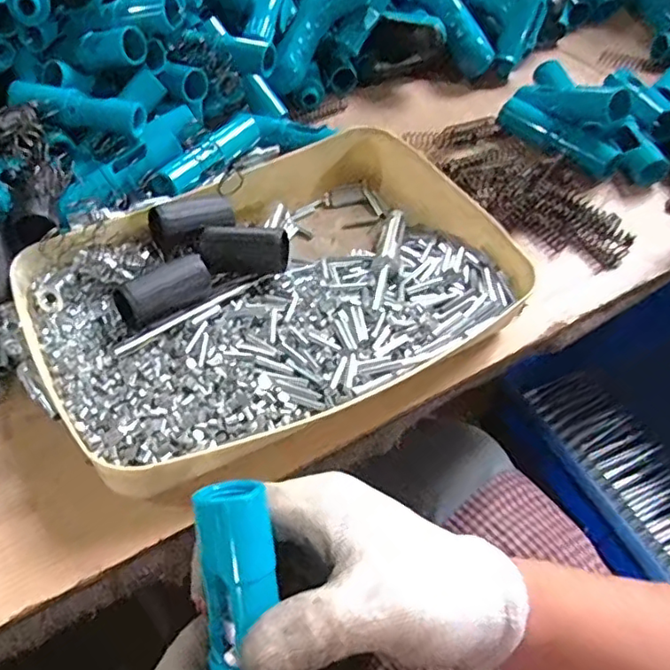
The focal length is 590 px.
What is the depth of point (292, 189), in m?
0.409
